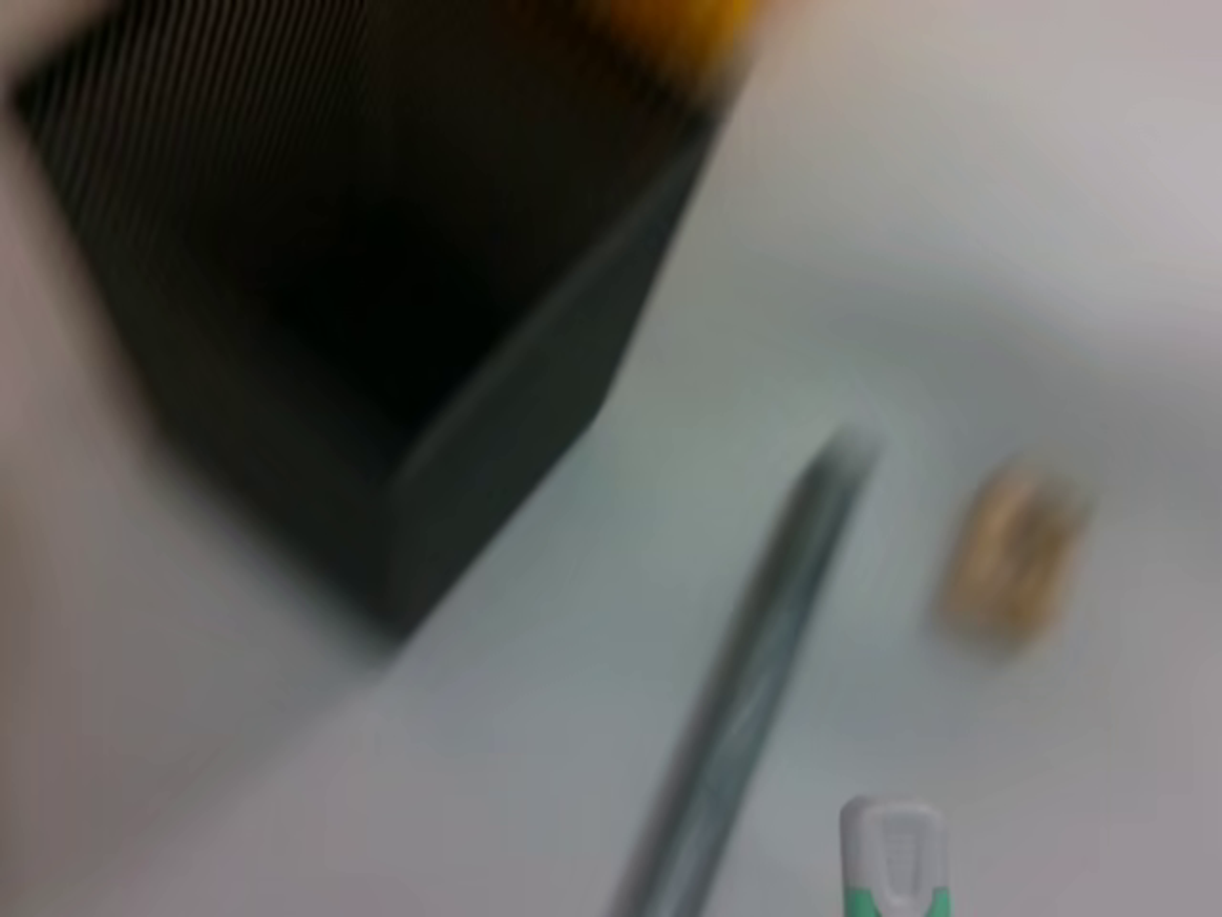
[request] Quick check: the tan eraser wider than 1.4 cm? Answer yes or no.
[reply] Yes
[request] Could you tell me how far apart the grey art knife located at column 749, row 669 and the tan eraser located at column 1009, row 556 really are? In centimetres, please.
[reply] 6.7 cm
